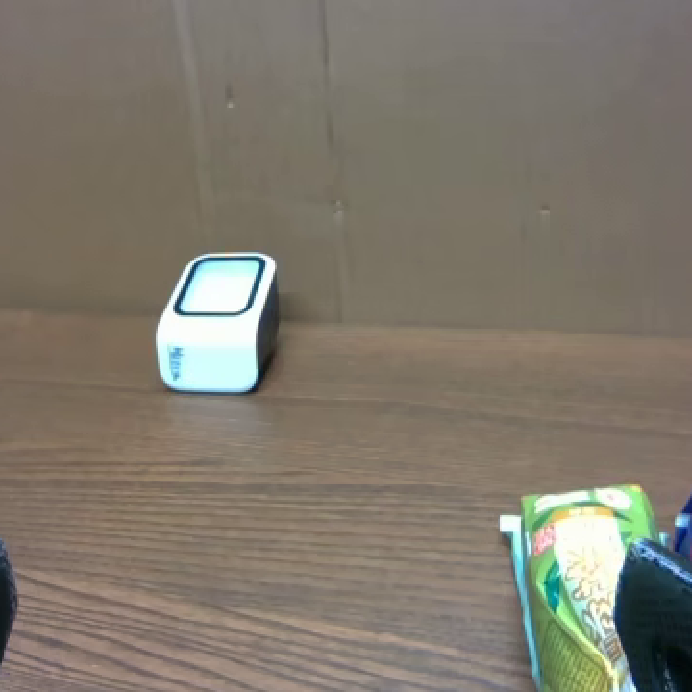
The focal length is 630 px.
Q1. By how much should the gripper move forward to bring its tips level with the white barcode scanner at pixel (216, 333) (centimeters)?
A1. 40.8 cm.

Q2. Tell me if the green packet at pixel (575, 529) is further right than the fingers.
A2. Yep.

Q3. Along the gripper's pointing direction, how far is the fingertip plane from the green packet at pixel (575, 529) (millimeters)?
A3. 130 mm.

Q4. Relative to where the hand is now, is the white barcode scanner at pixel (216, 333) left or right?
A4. Left.

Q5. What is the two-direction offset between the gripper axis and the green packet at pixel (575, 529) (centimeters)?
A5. 10.8 cm to the right; 10.5 cm down.

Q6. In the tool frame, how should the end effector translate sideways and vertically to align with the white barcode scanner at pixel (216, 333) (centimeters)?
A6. 8.3 cm to the left; 13.9 cm down.

